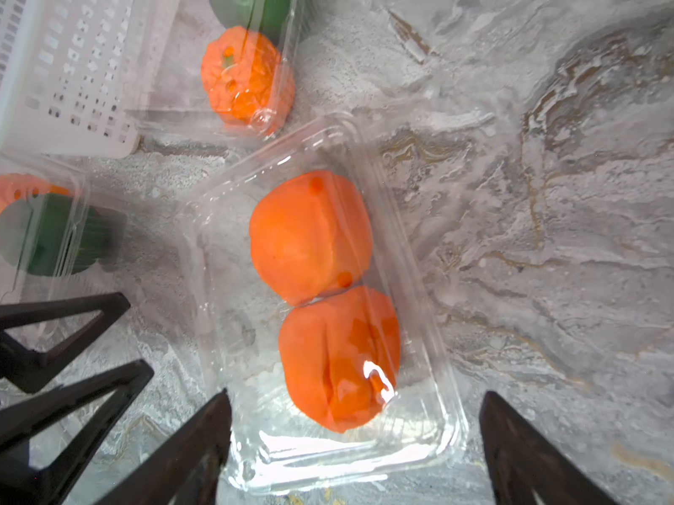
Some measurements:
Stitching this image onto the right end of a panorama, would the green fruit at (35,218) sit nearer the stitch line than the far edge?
yes
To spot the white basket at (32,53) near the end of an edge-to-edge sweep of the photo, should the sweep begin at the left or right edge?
right
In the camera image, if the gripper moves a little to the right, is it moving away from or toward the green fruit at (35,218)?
away from
